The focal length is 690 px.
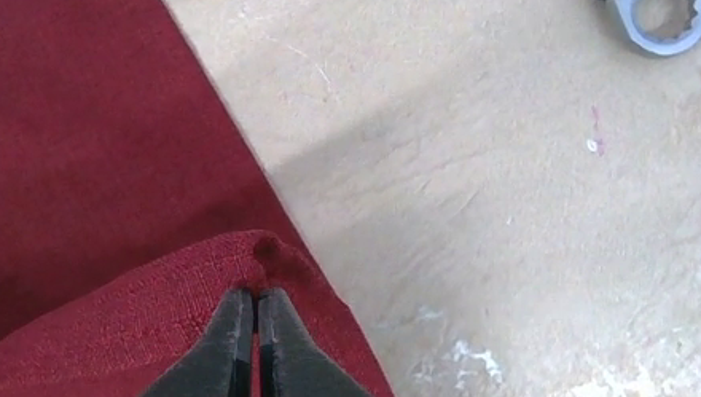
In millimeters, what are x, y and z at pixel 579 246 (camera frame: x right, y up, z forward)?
(82, -18, 263)

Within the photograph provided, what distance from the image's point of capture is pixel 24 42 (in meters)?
0.255

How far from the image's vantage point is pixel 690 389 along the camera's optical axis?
0.871 feet

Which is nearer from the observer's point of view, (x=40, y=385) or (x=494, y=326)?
(x=40, y=385)

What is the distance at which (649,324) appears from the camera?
0.868 ft

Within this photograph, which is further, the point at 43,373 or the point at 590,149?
the point at 590,149

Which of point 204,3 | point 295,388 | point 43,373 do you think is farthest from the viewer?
point 204,3

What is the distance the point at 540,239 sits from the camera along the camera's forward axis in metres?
0.263

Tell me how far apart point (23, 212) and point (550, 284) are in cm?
20.2

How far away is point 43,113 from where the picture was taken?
25.6cm

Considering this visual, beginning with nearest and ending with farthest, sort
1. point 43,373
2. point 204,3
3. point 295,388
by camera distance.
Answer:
point 295,388 → point 43,373 → point 204,3

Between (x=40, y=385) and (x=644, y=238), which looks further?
(x=644, y=238)

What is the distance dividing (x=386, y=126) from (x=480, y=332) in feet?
0.274

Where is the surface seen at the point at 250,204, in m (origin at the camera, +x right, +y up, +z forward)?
(-0.038, -0.002, 0.258)

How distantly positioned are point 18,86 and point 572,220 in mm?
214

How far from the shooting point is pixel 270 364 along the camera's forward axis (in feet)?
0.330

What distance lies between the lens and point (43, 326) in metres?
0.238

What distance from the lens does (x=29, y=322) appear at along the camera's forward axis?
0.810 feet

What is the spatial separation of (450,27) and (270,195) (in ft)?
0.292

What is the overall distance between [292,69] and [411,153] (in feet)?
0.177

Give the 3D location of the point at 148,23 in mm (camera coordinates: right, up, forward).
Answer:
(-76, 66, 256)

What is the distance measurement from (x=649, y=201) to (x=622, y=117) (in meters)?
0.032

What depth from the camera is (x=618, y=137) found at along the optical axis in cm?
26.3
